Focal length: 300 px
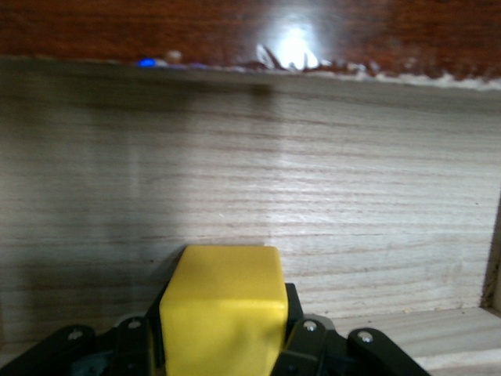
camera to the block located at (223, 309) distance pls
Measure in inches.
4.5

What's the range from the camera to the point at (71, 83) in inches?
5.5

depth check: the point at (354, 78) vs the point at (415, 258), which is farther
point at (415, 258)

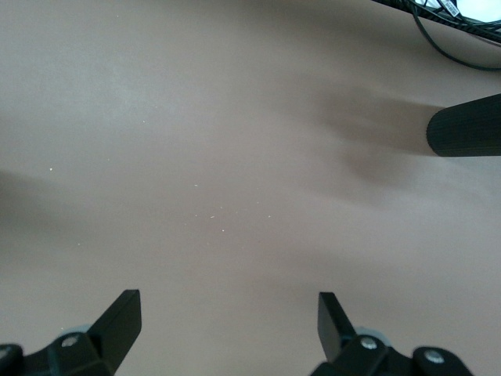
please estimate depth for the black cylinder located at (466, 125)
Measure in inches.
18.4

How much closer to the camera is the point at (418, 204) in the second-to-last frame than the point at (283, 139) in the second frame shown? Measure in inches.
15.4

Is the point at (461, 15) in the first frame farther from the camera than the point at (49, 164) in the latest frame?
No.

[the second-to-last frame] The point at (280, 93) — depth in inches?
6.1

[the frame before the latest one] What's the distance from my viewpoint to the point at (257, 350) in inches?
4.7

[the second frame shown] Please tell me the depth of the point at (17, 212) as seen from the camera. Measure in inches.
21.9

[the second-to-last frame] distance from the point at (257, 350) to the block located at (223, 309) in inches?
0.9

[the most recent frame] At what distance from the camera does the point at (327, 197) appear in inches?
23.2

